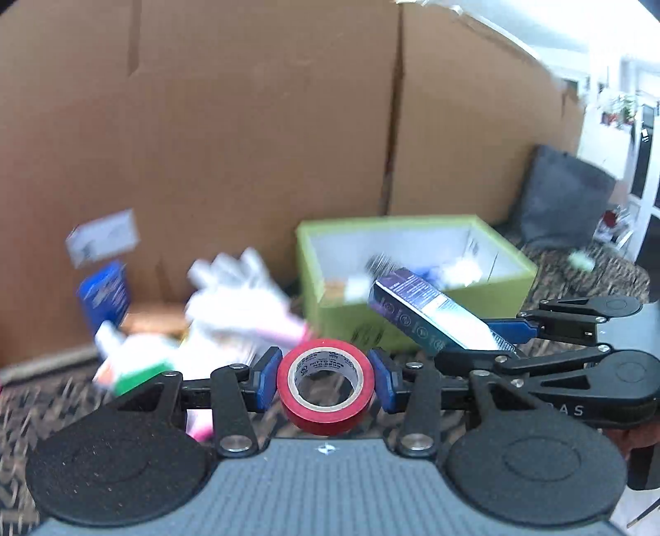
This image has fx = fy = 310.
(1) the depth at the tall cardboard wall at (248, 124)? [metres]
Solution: 0.307
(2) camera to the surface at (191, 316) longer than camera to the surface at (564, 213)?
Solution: no
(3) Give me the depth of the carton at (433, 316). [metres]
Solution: 0.189
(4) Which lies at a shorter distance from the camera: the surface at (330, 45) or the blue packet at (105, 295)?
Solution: blue packet at (105, 295)
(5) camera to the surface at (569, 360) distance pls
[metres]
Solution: 0.110
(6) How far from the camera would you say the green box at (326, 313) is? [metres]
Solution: 0.293
